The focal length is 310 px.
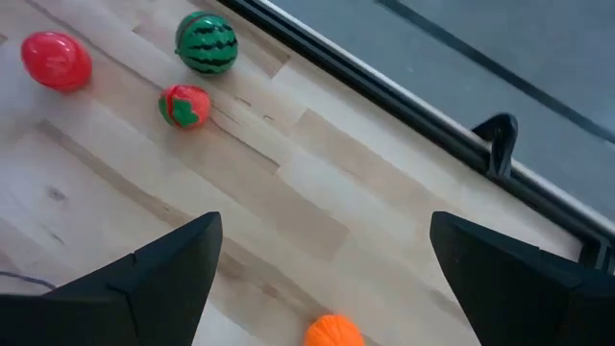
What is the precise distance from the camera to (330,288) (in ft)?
0.98

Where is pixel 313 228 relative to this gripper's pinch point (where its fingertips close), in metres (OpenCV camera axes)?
(-0.004, 0.038, 0.205)

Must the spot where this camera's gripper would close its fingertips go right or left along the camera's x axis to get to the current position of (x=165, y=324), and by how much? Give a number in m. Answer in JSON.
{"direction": "left", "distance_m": 0.042}

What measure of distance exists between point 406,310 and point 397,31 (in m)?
1.53

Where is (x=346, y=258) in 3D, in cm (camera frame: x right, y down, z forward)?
(3.9, 8.5, 30.9)

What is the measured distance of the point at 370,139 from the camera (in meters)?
0.35

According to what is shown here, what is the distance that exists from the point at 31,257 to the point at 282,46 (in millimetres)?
327

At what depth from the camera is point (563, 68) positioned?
1.60 m

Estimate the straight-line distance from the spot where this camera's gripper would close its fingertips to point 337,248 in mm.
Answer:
211

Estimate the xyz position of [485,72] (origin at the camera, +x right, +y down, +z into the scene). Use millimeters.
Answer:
(883, -491, 1532)

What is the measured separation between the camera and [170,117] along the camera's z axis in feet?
0.99

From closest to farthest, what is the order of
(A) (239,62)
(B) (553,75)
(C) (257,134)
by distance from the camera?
1. (C) (257,134)
2. (A) (239,62)
3. (B) (553,75)

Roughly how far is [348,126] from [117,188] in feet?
0.81

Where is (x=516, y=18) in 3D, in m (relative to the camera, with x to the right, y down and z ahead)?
(1.137, -0.831, 1.679)

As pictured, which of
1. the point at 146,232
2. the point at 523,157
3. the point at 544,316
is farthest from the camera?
the point at 523,157

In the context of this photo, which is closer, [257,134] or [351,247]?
[351,247]

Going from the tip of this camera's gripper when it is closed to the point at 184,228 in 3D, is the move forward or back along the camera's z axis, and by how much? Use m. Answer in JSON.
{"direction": "back", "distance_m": 0.019}

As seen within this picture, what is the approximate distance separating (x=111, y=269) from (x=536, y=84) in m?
1.96

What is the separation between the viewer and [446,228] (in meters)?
0.10

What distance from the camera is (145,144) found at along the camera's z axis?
1.042 feet

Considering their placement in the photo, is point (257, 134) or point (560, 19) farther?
point (560, 19)

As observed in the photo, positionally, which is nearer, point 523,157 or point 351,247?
point 351,247

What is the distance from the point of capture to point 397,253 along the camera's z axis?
0.32 meters

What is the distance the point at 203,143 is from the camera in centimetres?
32.6

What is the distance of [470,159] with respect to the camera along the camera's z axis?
0.35 metres

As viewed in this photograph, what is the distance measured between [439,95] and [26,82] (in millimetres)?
1468

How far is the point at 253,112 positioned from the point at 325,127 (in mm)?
81
